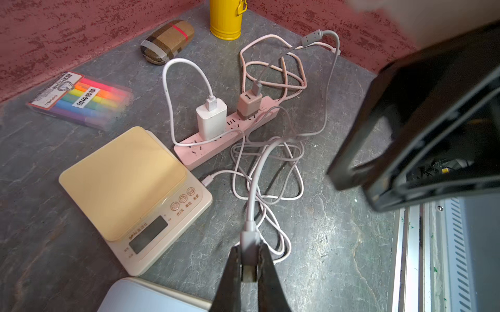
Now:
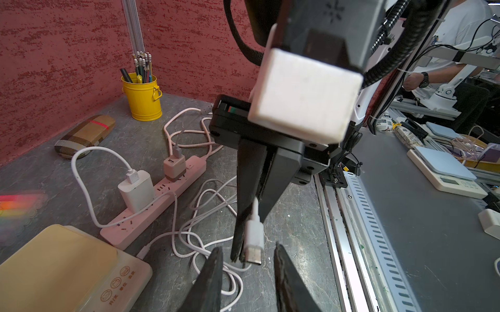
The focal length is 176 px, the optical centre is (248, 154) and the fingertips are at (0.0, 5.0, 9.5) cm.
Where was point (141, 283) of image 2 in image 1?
[202, 207]
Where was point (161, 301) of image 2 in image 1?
[216, 229]
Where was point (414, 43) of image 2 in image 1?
out of view
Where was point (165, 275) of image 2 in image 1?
[222, 208]
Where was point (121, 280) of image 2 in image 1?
[187, 198]
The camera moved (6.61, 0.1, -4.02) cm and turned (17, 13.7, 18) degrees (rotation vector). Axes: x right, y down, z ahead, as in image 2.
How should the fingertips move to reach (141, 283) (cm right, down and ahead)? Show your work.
In image 1: (202, 207)
Lens distortion: small
Without the rotation = (202, 207) rotated by (-17, -13.7, -18) degrees = (175, 304)
Parallax in x = 175 − 141 = 34 px
Pixels from centre = 175 − 248 = -73 px
Depth = (focal length × move right − pixels from centre × move ahead) / parallax = (176 × 6.61 − (-73) × (-4.02)) / 34 = (1163.36 − 293.46) / 34 = 869.9 / 34 = 25.6 cm
Right of the camera ≈ -15.6 cm
Down from the camera ≈ 17.7 cm
From the fingertips = (right, down, depth) − fingertips = (-15.6, 17.7, 25.6) − (0.0, 5.0, 9.5) = (-15.6, 12.7, 16.1) cm
Would closing now pinch that exact spot? no
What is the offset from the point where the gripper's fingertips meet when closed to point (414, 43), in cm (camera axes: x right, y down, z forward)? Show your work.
In image 1: out of view, so can't triangulate
Estimated depth ≈ 8.9 cm
Right of the camera ≈ 8.5 cm
Down from the camera ≈ -5.4 cm
From the fingertips = (right, down, depth) − fingertips = (8.5, -5.4, 8.9) − (0.0, 5.0, 9.5) = (8.5, -10.4, -0.6) cm
Would closing now pinch that exact spot? no
